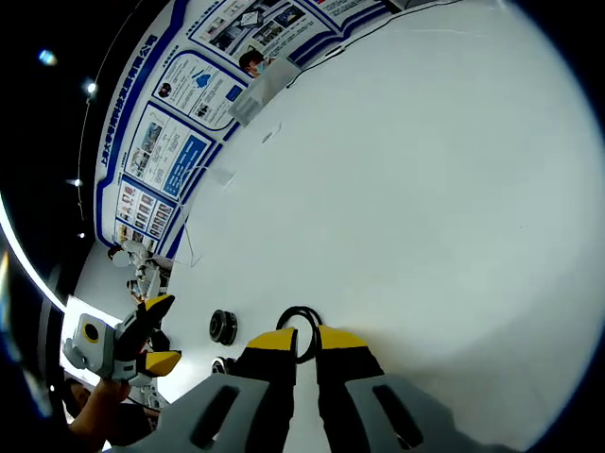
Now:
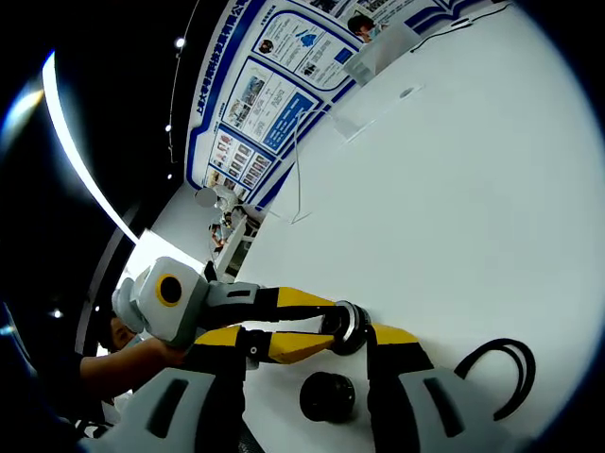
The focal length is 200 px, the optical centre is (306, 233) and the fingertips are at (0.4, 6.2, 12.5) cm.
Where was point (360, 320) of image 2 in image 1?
[227, 320]
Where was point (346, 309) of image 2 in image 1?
[219, 315]
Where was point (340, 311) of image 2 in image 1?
[216, 317]
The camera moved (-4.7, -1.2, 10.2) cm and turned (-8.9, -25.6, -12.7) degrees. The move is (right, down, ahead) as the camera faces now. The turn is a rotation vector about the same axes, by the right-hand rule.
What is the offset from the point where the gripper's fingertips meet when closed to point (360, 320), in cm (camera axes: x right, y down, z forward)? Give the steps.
Same point in image 1: (227, 320)
Lens distortion: too large to triangulate
Depth by eye ~ 12.9 cm
Right of the camera ~ 3.8 cm
Down from the camera ~ 6.2 cm
From the fingertips = (right, down, depth) - fingertips = (3.8, 6.2, 12.9) - (0.4, 6.2, 12.5) = (3.4, 0.0, 0.4) cm
Would the fingertips close on that exact spot? maybe
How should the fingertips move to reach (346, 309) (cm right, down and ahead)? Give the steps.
Same point in image 1: (219, 315)
Lens distortion: too large to triangulate
Depth by eye ~ 13.9 cm
Right of the camera ~ 3.0 cm
Down from the camera ~ 5.6 cm
From the fingertips = (right, down, depth) - fingertips = (3.0, 5.6, 13.9) - (0.4, 6.2, 12.5) = (2.6, -0.6, 1.4) cm
Would the fingertips close on that exact spot? maybe
